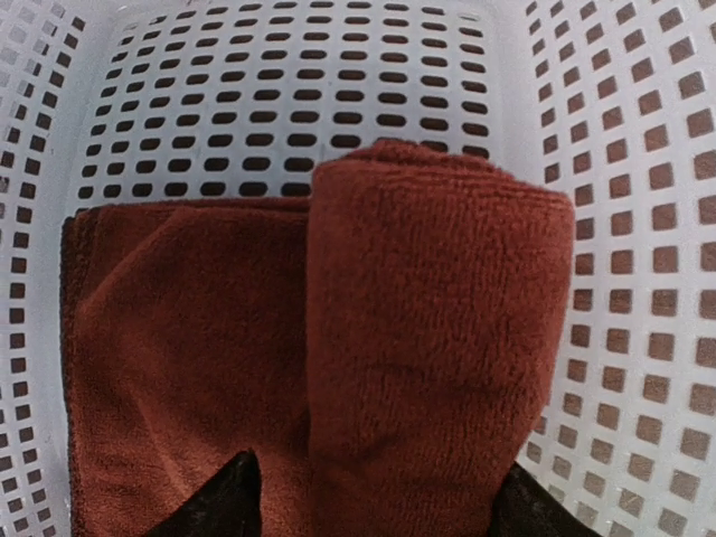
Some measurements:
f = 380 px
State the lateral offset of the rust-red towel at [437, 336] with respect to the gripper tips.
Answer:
right: 1.2 cm
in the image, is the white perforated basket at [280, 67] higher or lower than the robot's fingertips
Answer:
higher
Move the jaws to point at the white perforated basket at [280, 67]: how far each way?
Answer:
left: 3.6 cm, then up: 10.9 cm
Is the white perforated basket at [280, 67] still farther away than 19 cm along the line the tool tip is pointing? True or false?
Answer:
false
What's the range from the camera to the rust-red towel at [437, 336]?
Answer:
7.1 cm
